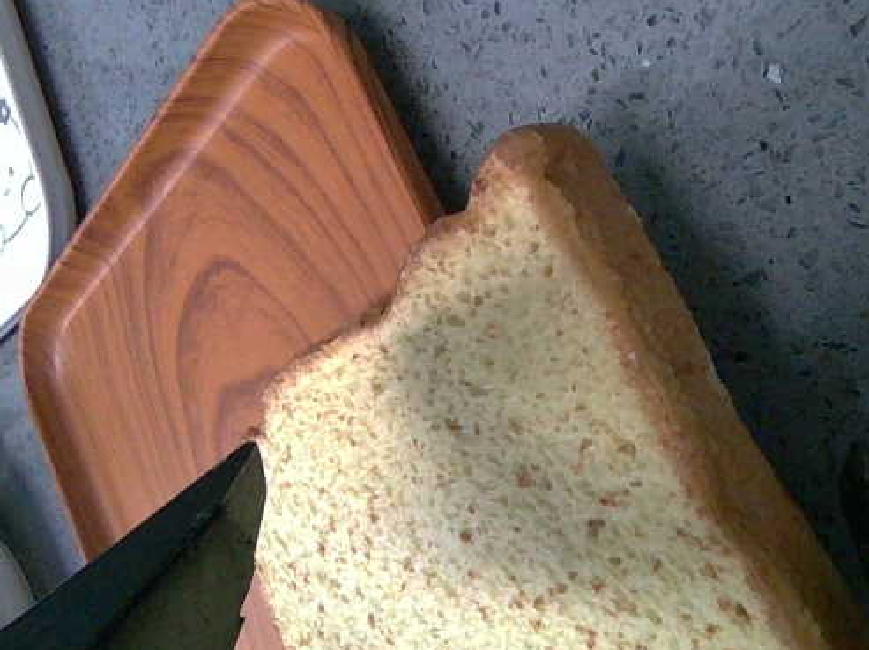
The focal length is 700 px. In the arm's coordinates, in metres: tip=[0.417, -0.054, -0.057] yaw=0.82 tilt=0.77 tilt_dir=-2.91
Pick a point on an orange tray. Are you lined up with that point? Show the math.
Orange tray: at (265, 210)
Spot straight below the gripper: (547, 453)
Gap right in the picture ≈ -0.107 m
Gap up in the picture ≈ 0.034 m
Picture right, in the arm's axes = (cos(yaw), sin(yaw)) = (cos(0.82), sin(0.82)) = (0.682, 0.731)
Picture up, in the arm's axes = (-sin(yaw), cos(yaw)) = (-0.731, 0.682)
Move = gap right × picture right + gap up × picture up = -0.107 × (0.682, 0.731) + 0.034 × (-0.731, 0.682) = (-0.098, -0.055) m
New position = tip + move = (0.417, -0.054) + (-0.098, -0.055) = (0.319, -0.109) m
Distance to move = √((-0.098)² + (-0.055)²) = 0.112 m
Lined up (within 0.02 m)? 0.112 ≥ 0.02, so no
